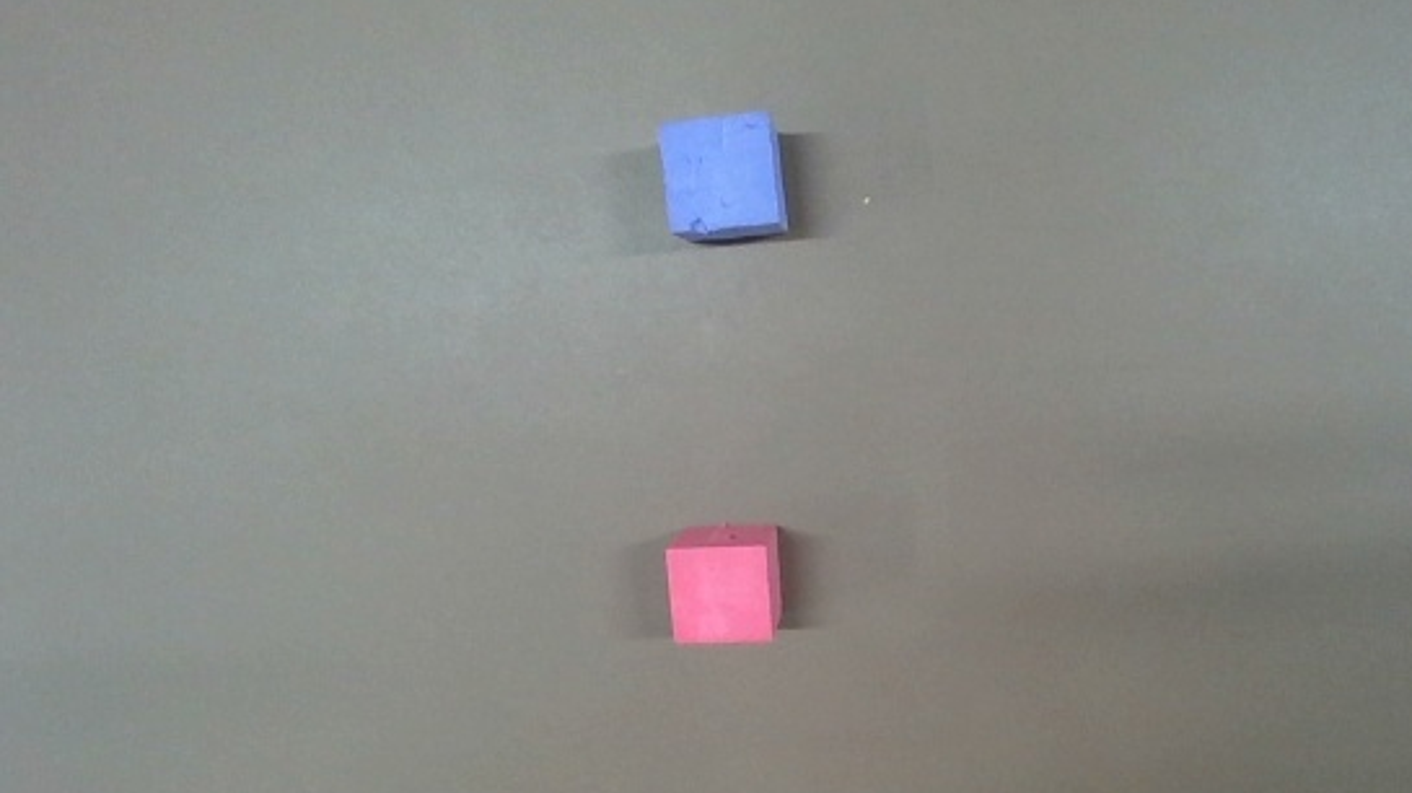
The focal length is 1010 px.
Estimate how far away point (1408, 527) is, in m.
0.632
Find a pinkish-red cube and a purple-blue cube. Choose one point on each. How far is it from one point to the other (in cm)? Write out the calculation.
Pinkish-red cube: pixel (724, 589), depth: about 59.8 cm
Purple-blue cube: pixel (724, 177), depth: about 55.0 cm
Difference across the image: about 22.8 cm
Depth difference = 59.8 - 55.0 = 4.8 cm
Distance = sqrt(difference across the image^2 + depth difference^2) = sqrt(22.8^2 + 4.8^2) = 23.3 cm
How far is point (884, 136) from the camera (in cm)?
59.6
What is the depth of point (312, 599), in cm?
67.0
